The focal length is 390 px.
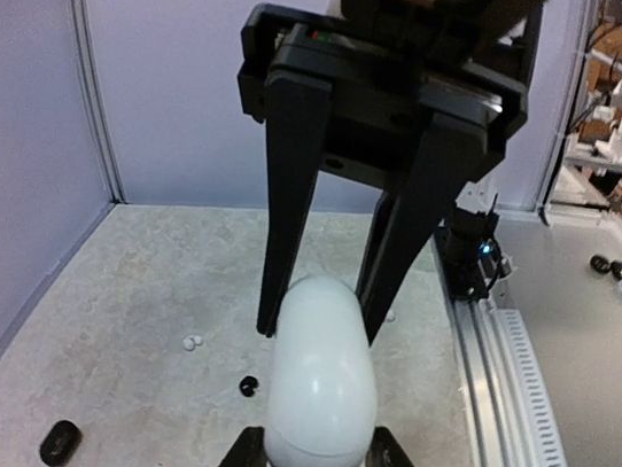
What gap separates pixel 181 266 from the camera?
0.669 meters

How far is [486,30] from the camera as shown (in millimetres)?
69

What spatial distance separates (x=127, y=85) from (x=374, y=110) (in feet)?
2.652

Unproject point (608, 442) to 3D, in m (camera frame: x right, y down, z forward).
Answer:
(0.398, 0.276, 0.363)

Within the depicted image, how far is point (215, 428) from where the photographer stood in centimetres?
42.2

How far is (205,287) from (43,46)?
571mm

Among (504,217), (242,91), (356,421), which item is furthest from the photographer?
(504,217)

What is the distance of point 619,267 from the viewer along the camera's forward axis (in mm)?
622

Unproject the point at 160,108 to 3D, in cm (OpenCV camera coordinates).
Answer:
(-32.6, -27.1, 77.5)

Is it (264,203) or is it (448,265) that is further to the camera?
(264,203)

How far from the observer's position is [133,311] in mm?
577

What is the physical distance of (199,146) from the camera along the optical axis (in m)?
0.819

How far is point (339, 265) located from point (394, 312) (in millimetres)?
138

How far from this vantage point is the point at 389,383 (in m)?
0.475

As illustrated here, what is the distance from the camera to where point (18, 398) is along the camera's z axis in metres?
0.421

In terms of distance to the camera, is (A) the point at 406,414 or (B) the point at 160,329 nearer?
(A) the point at 406,414

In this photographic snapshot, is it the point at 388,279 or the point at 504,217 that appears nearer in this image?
the point at 388,279

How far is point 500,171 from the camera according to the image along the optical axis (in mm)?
784

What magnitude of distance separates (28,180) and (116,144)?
27.2cm

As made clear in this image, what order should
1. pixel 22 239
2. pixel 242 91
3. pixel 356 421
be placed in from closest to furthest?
pixel 356 421, pixel 242 91, pixel 22 239

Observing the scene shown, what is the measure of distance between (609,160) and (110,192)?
153.8 cm

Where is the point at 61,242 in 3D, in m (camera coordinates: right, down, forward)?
(-0.524, 0.016, 0.707)

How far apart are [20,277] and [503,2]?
2.569 feet
